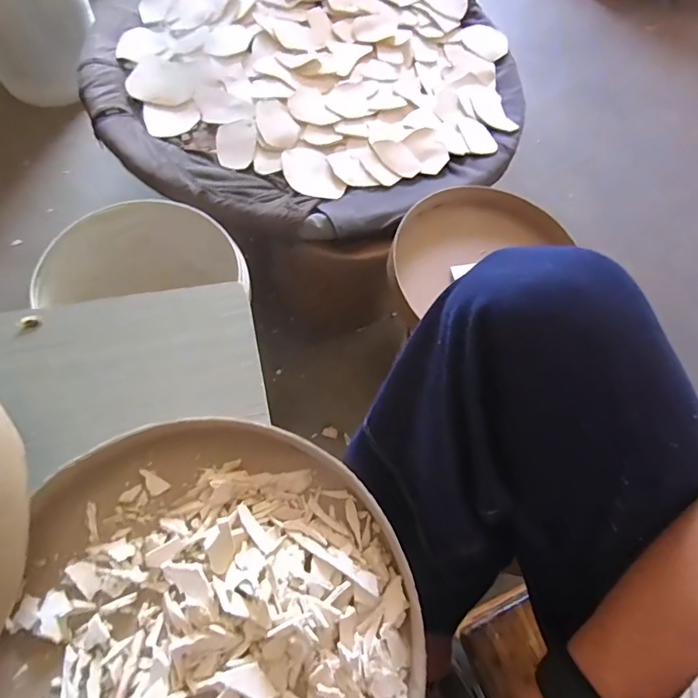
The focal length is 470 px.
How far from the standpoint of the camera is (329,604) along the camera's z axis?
349mm

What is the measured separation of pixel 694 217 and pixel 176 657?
137.3 cm

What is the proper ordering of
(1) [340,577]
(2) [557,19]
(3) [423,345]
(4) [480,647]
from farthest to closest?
(2) [557,19]
(4) [480,647]
(1) [340,577]
(3) [423,345]

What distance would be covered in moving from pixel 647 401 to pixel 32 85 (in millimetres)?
1401

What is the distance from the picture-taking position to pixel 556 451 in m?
0.268

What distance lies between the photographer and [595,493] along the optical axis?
0.271 meters

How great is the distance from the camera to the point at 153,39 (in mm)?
905

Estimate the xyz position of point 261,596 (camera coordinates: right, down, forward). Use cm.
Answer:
(-6.2, 17.3, 33.7)

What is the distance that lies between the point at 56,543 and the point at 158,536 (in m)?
0.073

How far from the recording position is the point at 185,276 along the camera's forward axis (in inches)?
33.70

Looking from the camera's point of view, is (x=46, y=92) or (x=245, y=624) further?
(x=46, y=92)

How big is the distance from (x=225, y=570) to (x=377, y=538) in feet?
0.389

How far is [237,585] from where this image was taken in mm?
345

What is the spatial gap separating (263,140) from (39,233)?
592mm

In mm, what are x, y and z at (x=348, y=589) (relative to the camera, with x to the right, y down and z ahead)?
(-1, 180, 360)

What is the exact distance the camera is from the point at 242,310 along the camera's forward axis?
1.533ft

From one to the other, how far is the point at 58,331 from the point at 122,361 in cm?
6.1

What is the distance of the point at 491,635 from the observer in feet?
1.543

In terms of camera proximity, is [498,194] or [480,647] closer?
[480,647]

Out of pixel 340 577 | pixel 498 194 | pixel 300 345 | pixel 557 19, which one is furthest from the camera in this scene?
pixel 557 19

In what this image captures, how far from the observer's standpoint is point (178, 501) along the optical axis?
37.9 centimetres

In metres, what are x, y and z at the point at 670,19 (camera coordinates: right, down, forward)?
(1.051, -1.078, 1.501)

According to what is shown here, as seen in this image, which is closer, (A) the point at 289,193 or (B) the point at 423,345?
(B) the point at 423,345
